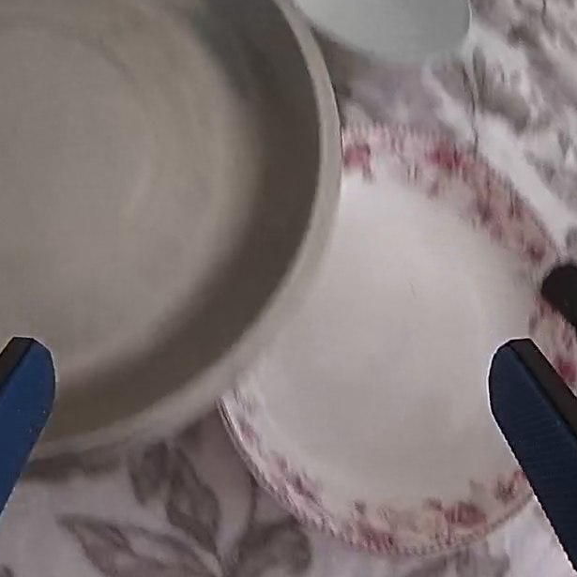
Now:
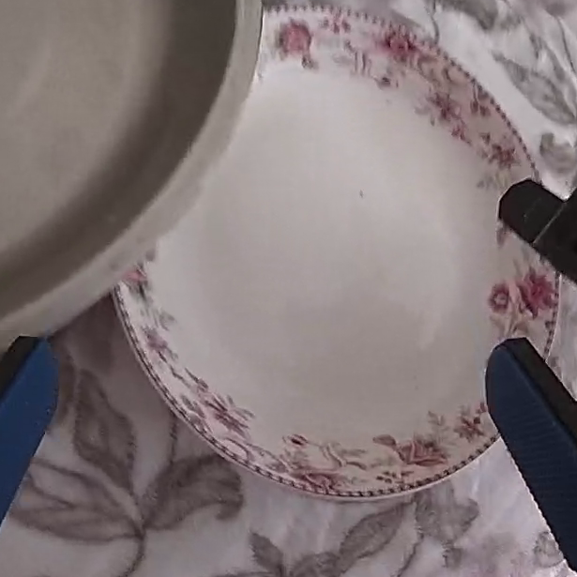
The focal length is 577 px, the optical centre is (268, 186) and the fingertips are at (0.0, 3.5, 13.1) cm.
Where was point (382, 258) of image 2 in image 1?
[431, 348]
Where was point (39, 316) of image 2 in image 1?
[157, 420]
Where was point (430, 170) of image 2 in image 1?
[471, 269]
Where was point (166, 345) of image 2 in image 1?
[252, 429]
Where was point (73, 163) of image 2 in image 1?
[172, 277]
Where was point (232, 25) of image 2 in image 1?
[317, 161]
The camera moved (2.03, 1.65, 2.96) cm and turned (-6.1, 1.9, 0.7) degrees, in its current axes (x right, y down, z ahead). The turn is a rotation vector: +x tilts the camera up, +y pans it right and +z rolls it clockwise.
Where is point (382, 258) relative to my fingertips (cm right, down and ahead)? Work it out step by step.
In image 1: (431, 348)
Lens distortion: too large to triangulate
Estimated depth ≈ 21.9 cm
Right of the camera = (x - centre x) · depth / focal length = (382 - 268) · 21.9 / 577 = 4.3 cm
Down from the camera = (y - centre y) · depth / focal length = (258 - 186) · 21.9 / 577 = 2.7 cm
Offset = (right, down, depth) - fingertips = (4.3, 2.7, 21.9) - (0.0, 3.5, 13.1) = (4.3, -0.8, 8.8) cm
Between the fingers? no
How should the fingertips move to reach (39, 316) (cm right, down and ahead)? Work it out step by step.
In image 1: (157, 420)
Lens distortion: too large to triangulate
Estimated depth ≈ 11.7 cm
Right of the camera ≈ -5.0 cm
Down from the camera ≈ 2.8 cm
Offset = (right, down, depth) - fingertips = (-5.0, 2.8, 11.7) - (0.0, 3.5, 13.1) = (-5.0, -0.7, -1.4) cm
Between the fingers? maybe
